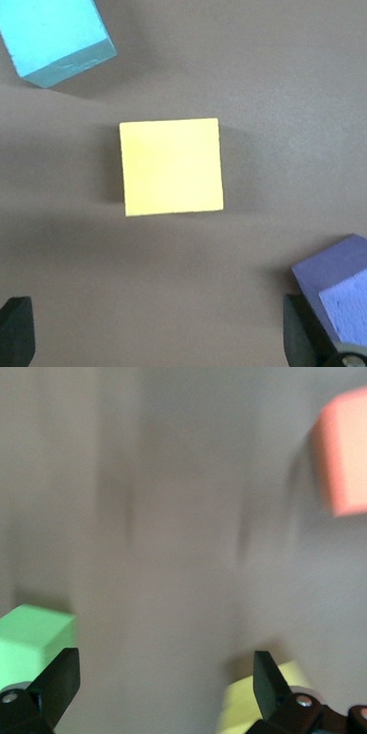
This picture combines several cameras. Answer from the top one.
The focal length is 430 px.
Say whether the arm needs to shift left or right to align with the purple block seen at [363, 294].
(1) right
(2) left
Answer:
(1) right
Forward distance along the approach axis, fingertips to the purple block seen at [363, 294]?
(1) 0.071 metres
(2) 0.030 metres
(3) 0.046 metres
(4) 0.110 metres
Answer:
(4) 0.110 metres
